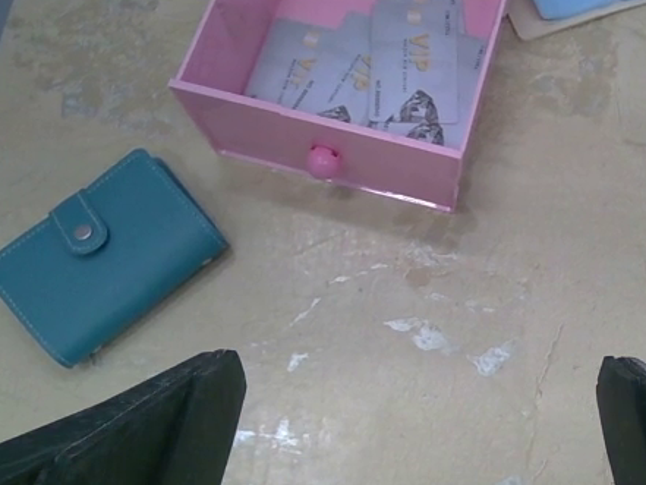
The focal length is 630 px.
Measured from the camera, the pink drawer box located at (325, 148) sits behind point (191, 435) by twenty-two centimetres.
The estimated depth of the teal closed wallet located at (104, 257) from the camera is thirty-seven centimetres.
The camera sees point (350, 13) at a depth of forty-two centimetres.
